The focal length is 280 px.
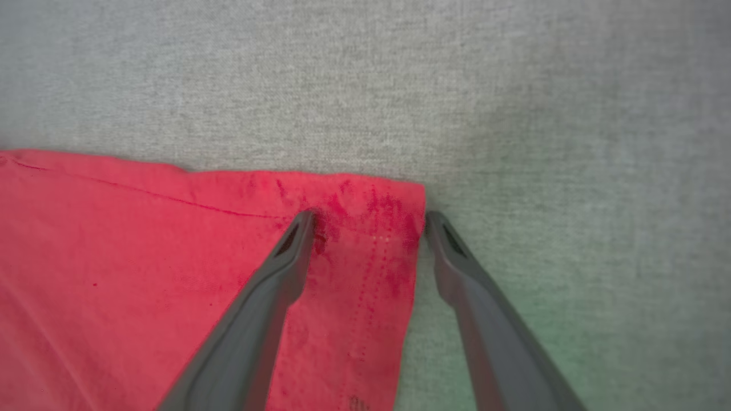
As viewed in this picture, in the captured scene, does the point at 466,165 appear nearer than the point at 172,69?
Yes

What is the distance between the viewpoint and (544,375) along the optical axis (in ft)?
0.18

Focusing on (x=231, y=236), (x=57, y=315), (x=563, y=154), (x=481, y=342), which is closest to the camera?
(x=481, y=342)

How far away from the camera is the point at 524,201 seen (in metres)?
0.09

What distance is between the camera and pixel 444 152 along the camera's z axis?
93 mm

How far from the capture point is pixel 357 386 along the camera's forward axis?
9.9cm

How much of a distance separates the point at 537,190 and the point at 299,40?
0.10m

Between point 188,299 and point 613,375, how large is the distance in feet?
0.51

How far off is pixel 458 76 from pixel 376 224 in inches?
2.23

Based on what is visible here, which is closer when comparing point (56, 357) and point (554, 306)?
point (554, 306)

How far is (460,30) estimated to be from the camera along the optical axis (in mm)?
93

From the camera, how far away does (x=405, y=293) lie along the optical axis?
96mm

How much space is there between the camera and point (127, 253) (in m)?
0.12

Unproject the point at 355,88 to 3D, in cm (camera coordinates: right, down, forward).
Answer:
(-0.3, -4.1, 10.0)

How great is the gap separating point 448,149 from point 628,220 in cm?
5.8

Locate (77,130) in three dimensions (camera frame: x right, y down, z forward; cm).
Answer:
(-14.3, -3.6, 13.3)

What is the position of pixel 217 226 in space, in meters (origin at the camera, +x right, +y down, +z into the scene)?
(-0.059, 0.010, 0.112)

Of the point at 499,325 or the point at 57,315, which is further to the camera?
the point at 57,315

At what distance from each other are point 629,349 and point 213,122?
0.17 metres

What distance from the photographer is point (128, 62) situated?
126 mm

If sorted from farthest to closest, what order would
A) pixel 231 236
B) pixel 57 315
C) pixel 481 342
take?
pixel 57 315 → pixel 231 236 → pixel 481 342

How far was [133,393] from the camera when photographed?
121mm

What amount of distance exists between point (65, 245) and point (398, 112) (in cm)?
17.2
